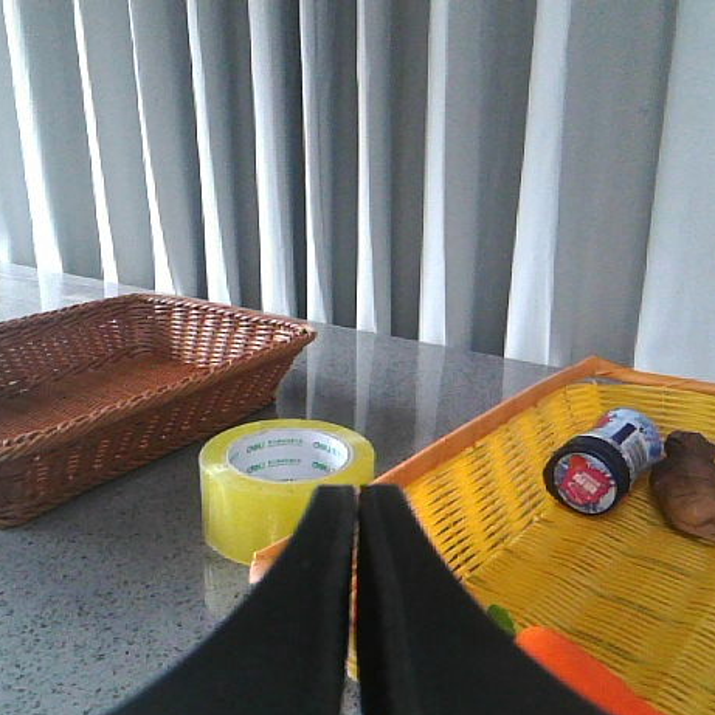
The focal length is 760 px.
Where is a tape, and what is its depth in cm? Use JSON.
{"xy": [318, 456], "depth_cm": 53.4}
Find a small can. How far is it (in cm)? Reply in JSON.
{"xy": [590, 473], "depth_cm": 47.8}
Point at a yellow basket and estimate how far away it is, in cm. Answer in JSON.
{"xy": [680, 613], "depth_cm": 40.3}
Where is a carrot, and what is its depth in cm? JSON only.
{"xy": [563, 658], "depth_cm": 29.4}
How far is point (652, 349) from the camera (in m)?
0.765
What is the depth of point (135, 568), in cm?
44.9
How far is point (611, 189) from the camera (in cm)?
77.2
